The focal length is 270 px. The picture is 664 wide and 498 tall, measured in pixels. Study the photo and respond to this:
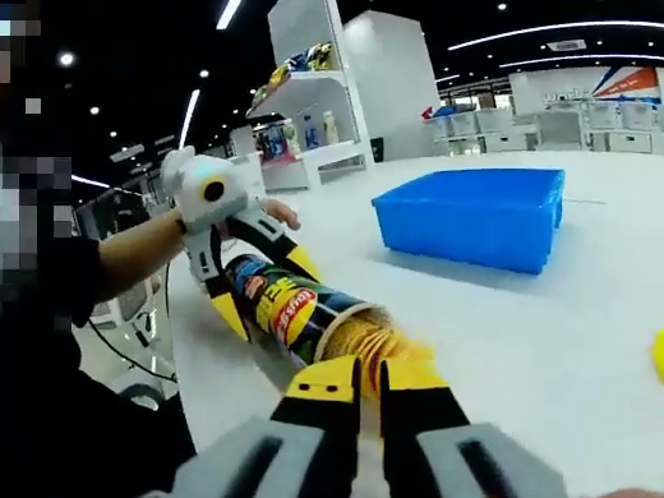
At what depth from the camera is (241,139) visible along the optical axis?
21.752 feet

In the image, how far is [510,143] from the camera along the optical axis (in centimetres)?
187.8

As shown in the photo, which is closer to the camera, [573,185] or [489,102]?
[573,185]

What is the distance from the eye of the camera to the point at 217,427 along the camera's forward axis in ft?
0.54

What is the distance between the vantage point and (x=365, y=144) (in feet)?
4.24

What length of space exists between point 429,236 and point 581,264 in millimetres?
182

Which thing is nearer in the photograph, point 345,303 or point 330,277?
point 345,303

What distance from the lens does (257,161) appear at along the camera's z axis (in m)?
1.17

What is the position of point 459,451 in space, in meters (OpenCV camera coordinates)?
(0.027, 0.049, 0.045)

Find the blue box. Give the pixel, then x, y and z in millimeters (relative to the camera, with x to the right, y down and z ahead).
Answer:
(475,217), at (140, -30, 235)

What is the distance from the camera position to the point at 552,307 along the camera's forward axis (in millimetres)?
165

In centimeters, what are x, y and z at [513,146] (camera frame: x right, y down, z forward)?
(159.6, -90.7, 186.2)

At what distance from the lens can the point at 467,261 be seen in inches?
10.67

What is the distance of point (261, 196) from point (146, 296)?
94.1cm

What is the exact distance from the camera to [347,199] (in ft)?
2.48

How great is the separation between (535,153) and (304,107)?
4.037ft
